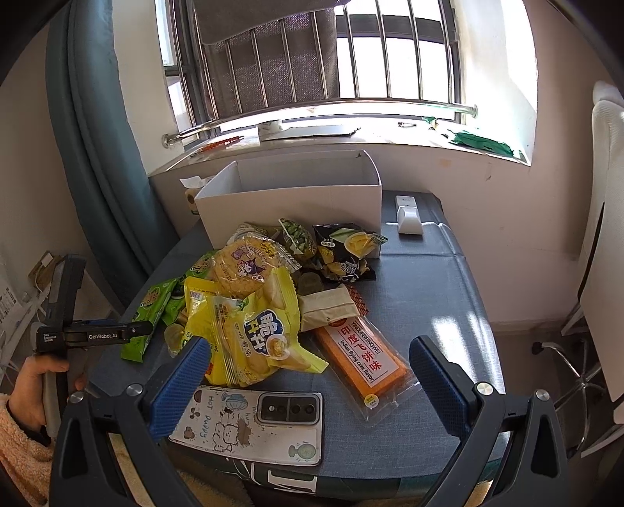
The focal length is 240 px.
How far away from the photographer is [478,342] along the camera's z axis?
225 millimetres

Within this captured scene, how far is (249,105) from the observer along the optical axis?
2.788 ft

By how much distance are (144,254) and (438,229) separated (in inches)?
34.37

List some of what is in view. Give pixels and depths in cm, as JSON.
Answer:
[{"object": "orange cake pack", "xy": [363, 359], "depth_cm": 22.9}, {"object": "white remote", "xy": [408, 215], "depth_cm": 40.0}, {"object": "yellow snack bag", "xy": [250, 335], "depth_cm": 20.0}, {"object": "phone", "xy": [254, 421], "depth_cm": 19.4}, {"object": "white box", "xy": [289, 195], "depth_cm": 31.9}, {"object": "green packets", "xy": [150, 312], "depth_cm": 29.8}]

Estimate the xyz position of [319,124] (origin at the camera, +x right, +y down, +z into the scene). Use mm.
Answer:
(46, -561, 806)

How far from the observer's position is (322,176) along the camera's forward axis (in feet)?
1.600

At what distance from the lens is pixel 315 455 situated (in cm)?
16.5

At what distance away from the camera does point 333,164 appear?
46.6cm

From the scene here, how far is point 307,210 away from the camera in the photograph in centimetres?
33.2

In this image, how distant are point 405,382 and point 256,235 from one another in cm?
24.4

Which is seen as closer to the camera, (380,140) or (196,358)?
(196,358)

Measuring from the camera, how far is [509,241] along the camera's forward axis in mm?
539

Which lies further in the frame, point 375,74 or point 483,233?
point 375,74

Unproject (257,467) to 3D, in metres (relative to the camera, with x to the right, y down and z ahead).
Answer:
(-0.046, 0.183, 0.163)

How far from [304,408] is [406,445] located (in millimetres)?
105

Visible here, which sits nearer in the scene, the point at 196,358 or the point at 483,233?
the point at 196,358

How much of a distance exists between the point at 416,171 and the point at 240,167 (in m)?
0.416

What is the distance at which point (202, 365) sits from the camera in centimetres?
9.9
